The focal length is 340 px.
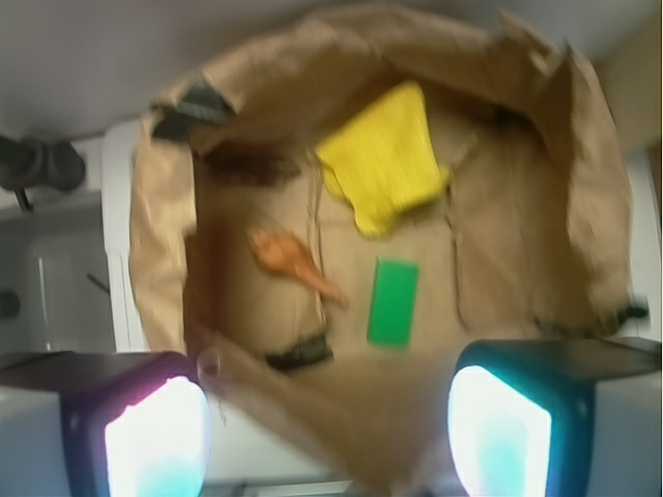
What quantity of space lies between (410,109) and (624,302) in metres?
0.151

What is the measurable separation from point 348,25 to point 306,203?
0.121 metres

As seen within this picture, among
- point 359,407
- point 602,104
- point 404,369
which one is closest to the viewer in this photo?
point 602,104

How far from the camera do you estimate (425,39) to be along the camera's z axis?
17.3cm

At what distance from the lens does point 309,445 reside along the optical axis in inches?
5.33

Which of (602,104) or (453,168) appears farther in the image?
(453,168)

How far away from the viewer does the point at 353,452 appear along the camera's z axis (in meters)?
0.146

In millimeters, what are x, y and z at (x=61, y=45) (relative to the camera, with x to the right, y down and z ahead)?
(-147, -121, 180)

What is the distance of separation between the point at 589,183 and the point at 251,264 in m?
0.209

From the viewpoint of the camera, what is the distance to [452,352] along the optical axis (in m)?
0.244

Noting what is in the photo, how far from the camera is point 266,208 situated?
25.7cm

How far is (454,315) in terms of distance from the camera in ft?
0.813

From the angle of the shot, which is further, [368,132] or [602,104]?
[368,132]

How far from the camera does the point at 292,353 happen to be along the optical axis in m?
0.248

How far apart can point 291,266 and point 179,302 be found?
0.102 meters

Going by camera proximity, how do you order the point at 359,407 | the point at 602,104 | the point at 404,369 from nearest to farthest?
1. the point at 602,104
2. the point at 359,407
3. the point at 404,369

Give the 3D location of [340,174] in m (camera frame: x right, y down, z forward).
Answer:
(0.018, -0.056, 0.241)

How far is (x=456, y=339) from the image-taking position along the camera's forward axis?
24.6 cm

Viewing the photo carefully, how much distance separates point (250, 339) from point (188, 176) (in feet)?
0.453

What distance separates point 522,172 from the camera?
0.242 meters

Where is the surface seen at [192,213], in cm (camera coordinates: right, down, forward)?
(-5.6, -1.8, 15.6)

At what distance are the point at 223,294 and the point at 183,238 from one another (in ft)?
0.351
